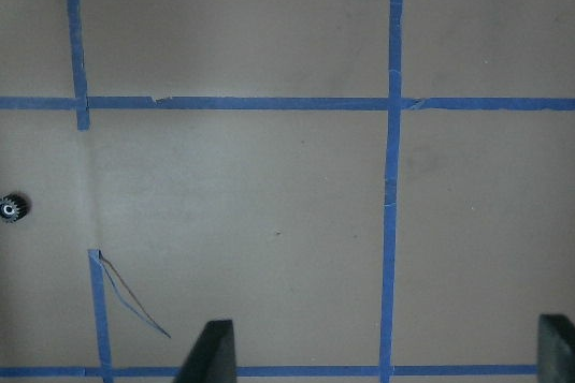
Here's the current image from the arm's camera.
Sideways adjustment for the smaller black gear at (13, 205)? Left: 0.281 meters.
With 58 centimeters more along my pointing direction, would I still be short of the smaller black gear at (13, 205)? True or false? False.
